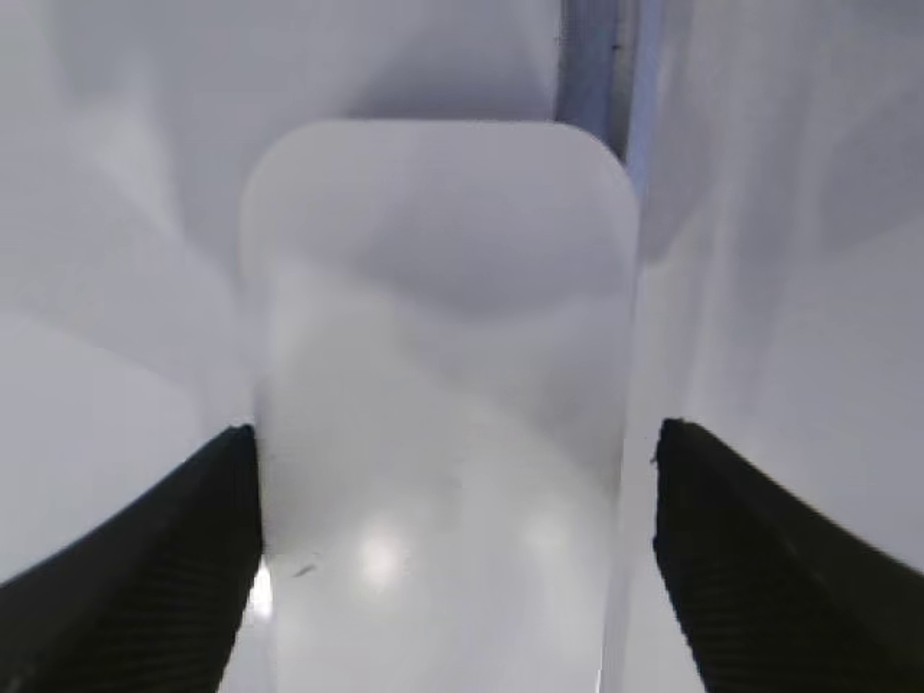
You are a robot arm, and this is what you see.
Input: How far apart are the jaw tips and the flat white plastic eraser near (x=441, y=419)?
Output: 1.1 cm.
